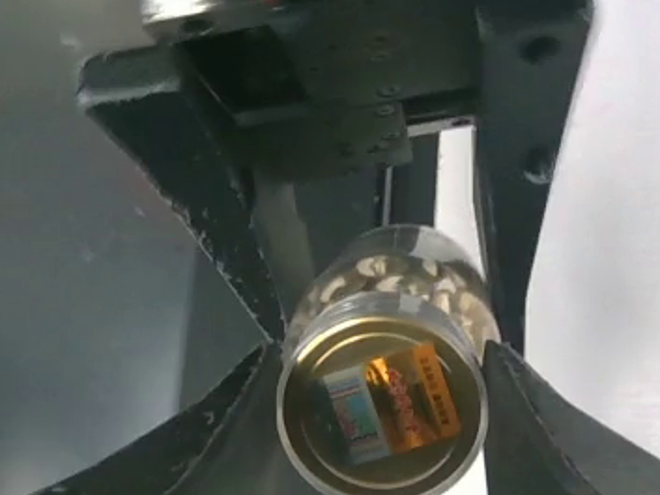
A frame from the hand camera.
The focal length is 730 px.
Seen from the camera, point x=479, y=322 lies further off than point x=318, y=419 by about 6 centimeters.
In this image, point x=507, y=2 is behind point x=559, y=432 by roughly 4 centimeters.
The range from the camera to point x=225, y=81 is 17 centimeters.
The range from the camera to point x=464, y=380 is 13 centimeters.
The real-world distance between point x=40, y=169 and point x=225, y=81 is approximately 46 centimeters.
